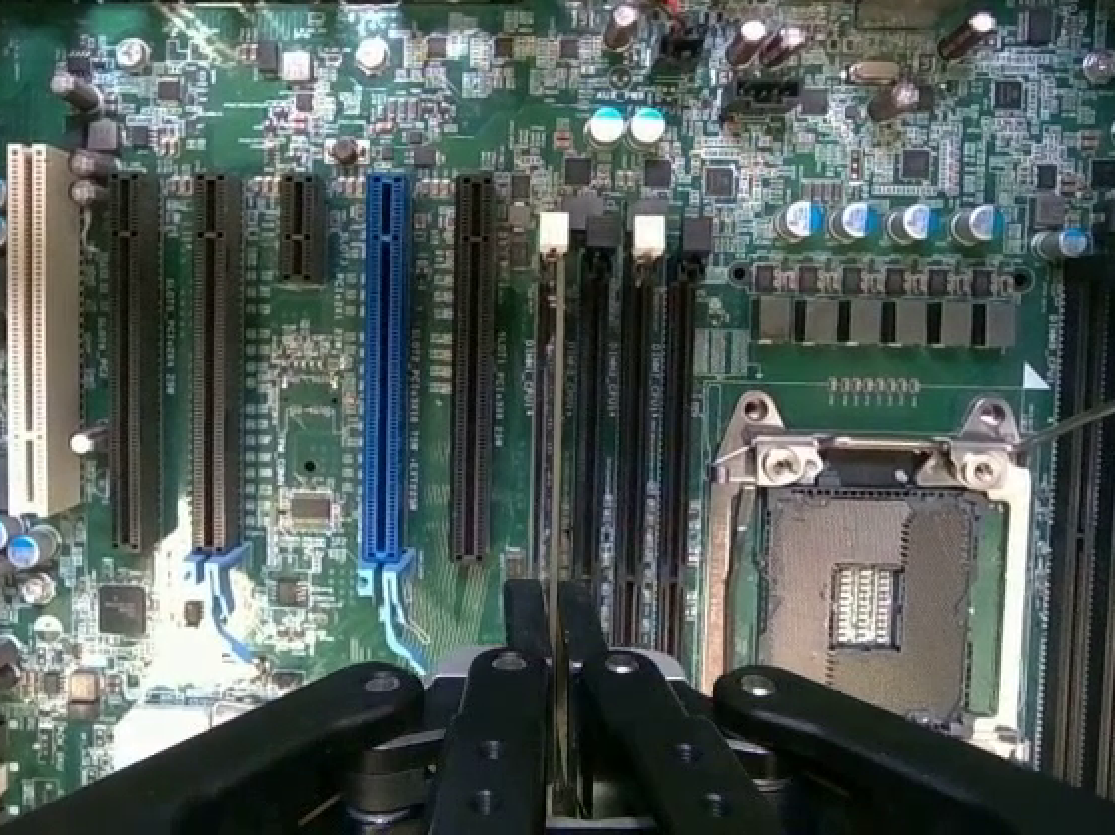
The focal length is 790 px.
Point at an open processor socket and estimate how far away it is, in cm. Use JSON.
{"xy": [868, 596], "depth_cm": 18.7}
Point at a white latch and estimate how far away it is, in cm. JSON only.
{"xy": [552, 234], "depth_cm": 16.9}
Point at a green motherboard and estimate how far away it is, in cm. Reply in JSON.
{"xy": [310, 394], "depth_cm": 19.2}
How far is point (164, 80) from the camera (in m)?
0.188
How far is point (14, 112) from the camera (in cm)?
19.0
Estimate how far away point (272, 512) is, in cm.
19.3
